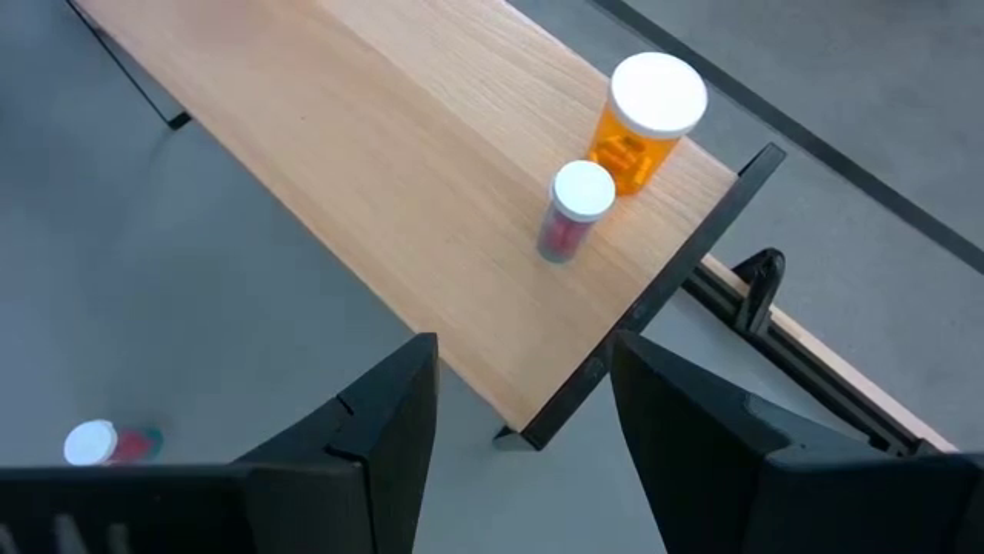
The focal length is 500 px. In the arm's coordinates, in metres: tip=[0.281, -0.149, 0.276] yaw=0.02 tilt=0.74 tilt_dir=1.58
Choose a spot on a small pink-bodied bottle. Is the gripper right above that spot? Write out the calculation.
Small pink-bodied bottle: pixel (577, 211)
Spot straight below the gripper: (505, 422)
Gap right in the picture ≈ 0.028 m
Gap up in the picture ≈ 0.079 m
Picture right, in the arm's axes = (cos(yaw), sin(yaw)) = (cos(0.02), sin(0.02)) = (1.000, 0.020)
Picture up, in the arm's axes = (-sin(yaw), cos(yaw)) = (-0.020, 1.000)
Move = gap right * picture right + gap up * picture up = 0.028 * (1.000, 0.020) + 0.079 * (-0.020, 1.000) = (0.026, 0.080) m
Target = tip + move = (0.281, -0.149) + (0.026, 0.080) = (0.307, -0.069) m
Length of the move = sqrt(0.026^2 + 0.080^2) = 0.084 m
Lined up (within 0.02 m)? 0.084 >= 0.02, so no
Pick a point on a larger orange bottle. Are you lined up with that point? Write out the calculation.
Larger orange bottle: pixel (649, 120)
Spot straight below the gripper: (505, 422)
Gap right in the picture ≈ 0.061 m
Gap up in the picture ≈ 0.123 m
Picture right, in the arm's axes = (cos(yaw), sin(yaw)) = (cos(0.02), sin(0.02)) = (1.000, 0.020)
Picture up, in the arm's axes = (-sin(yaw), cos(yaw)) = (-0.020, 1.000)
Move = gap right * picture right + gap up * picture up = 0.061 * (1.000, 0.020) + 0.123 * (-0.020, 1.000) = (0.059, 0.124) m
Target = tip + move = (0.281, -0.149) + (0.059, 0.124) = (0.340, -0.025) m
Length of the move = sqrt(0.059^2 + 0.124^2) = 0.137 m
Lined up (within 0.02 m)? 0.137 >= 0.02, so no
